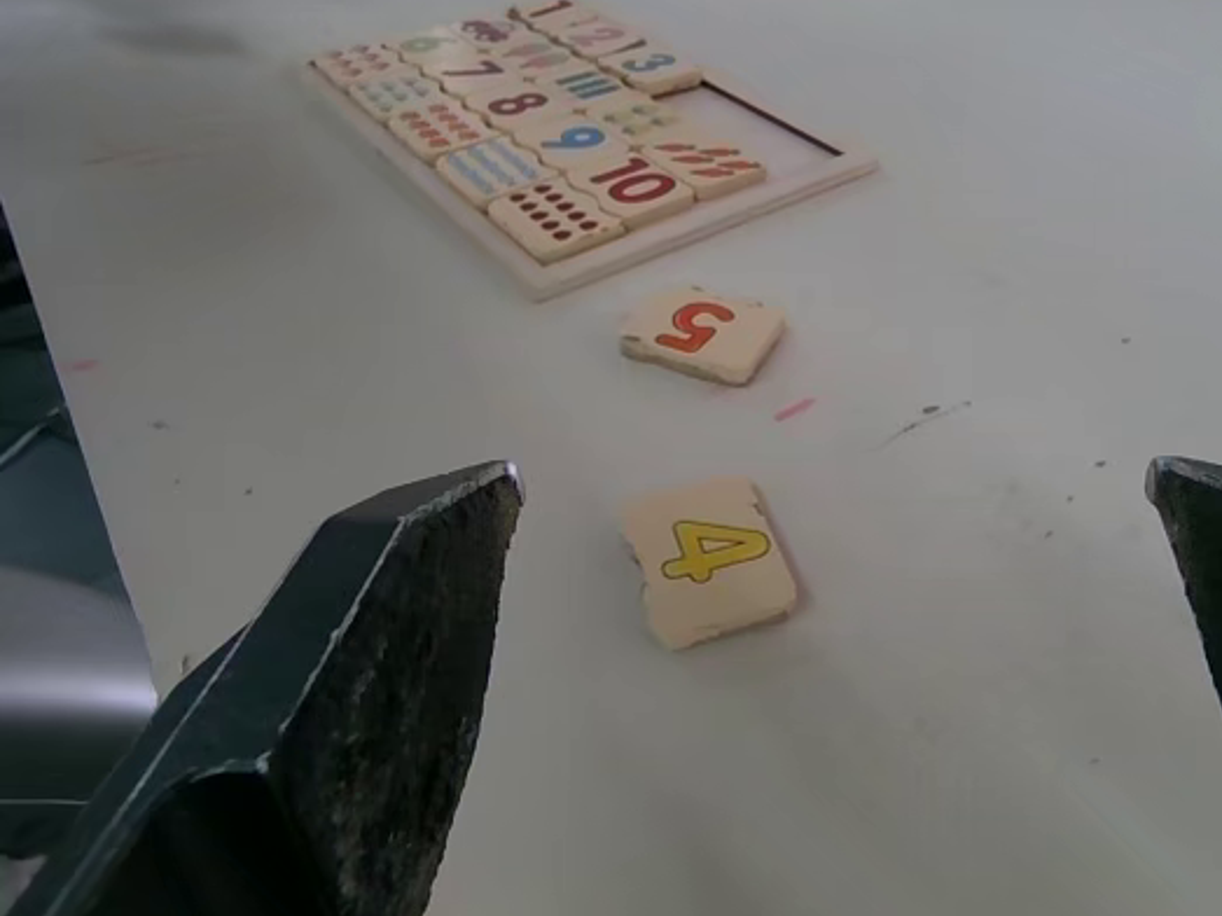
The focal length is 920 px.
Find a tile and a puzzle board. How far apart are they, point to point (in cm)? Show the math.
Tile: at (718, 578), depth ≈ 16.8 cm
Puzzle board: at (802, 157), depth ≈ 30.0 cm
Difference across the image ≈ 12.0 cm
Depth difference = 30.0 - 16.8 = 13.2 cm
Straight-line distance = sqrt(difference across the image^2 + depth difference^2) = sqrt(12.0^2 + 13.2^2) = 17.8 cm
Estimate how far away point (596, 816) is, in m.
0.138
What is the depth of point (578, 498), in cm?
18.8
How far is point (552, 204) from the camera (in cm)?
26.9
